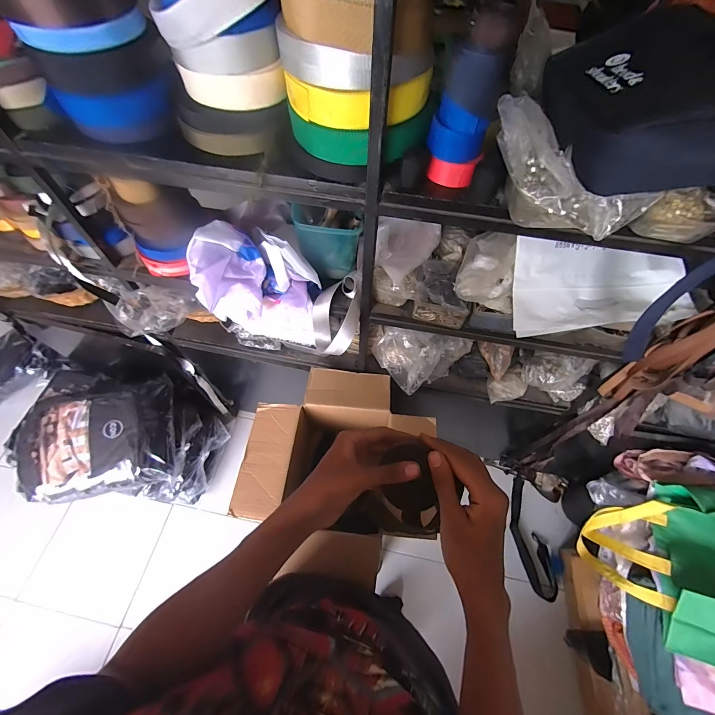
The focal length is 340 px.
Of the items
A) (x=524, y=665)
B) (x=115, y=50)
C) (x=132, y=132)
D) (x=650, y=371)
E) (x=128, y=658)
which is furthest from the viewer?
(x=524, y=665)

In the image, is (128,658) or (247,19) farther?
(247,19)

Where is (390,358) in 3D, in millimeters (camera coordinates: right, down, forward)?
(85, 2, 883)

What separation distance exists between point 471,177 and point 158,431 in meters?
1.089

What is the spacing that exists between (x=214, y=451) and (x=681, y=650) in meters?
1.418

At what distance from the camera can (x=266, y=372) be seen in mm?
1516

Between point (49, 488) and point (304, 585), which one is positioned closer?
point (304, 585)

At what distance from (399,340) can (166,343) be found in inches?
27.47

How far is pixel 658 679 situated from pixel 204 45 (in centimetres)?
144.6

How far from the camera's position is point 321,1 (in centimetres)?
33.8

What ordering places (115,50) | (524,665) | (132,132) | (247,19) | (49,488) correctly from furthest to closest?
(524,665) → (49,488) → (132,132) → (115,50) → (247,19)

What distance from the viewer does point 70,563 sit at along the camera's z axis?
1.262m

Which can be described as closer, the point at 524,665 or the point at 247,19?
the point at 247,19

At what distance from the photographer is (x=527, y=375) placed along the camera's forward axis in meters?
0.860

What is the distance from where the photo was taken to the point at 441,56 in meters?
0.447

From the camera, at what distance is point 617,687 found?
91.5 cm

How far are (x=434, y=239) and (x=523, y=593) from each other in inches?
53.29

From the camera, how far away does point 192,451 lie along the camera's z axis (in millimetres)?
1206

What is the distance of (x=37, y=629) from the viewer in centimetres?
112.7

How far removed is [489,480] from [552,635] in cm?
131.3

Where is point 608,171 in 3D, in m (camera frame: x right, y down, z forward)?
(0.236, -0.175, 0.322)

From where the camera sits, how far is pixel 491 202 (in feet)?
1.540

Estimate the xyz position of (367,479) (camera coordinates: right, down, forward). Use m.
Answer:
(0.010, 0.117, 0.329)
